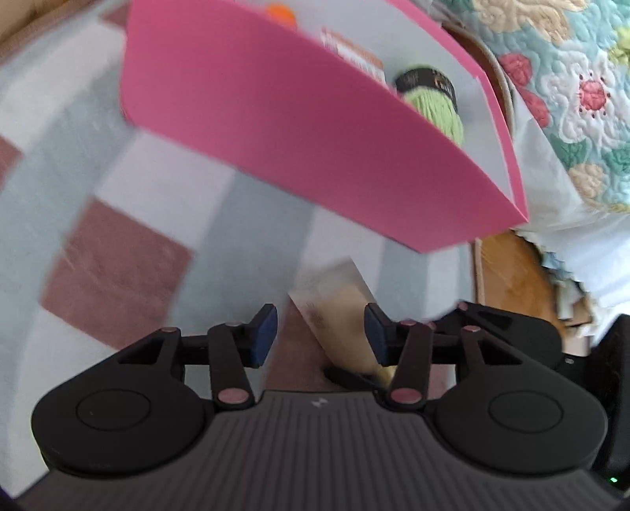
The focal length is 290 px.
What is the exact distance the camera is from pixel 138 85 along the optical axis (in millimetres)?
120

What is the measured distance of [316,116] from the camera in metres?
0.14

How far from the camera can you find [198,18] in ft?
0.28

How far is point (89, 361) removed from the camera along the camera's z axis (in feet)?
0.34

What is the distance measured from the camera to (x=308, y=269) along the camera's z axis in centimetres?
19.4

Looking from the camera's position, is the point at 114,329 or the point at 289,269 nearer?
the point at 114,329

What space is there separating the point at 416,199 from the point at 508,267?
0.35m

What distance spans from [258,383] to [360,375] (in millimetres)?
60

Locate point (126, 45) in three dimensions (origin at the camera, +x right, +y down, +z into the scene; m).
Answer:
(-0.093, -0.096, 0.095)

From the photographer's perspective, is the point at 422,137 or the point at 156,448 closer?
the point at 156,448

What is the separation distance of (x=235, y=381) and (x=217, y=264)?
10.2cm

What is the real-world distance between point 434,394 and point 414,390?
207 millimetres

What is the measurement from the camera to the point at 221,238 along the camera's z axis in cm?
16.6

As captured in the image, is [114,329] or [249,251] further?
[249,251]

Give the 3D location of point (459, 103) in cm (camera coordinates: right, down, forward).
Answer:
(16.1, -15.9, 28.1)

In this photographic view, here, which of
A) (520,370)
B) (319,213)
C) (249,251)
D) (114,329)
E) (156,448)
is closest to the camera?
(156,448)

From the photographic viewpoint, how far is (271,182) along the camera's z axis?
0.20m

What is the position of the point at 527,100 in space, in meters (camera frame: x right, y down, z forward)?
(0.255, -0.175, 0.260)

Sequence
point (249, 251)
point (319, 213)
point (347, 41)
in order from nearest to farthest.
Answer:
point (249, 251) → point (319, 213) → point (347, 41)

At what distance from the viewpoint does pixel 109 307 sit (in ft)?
0.39

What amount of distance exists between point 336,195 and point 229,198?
7.2 centimetres

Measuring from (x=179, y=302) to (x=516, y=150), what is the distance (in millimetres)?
400

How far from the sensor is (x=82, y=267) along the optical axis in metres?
0.12
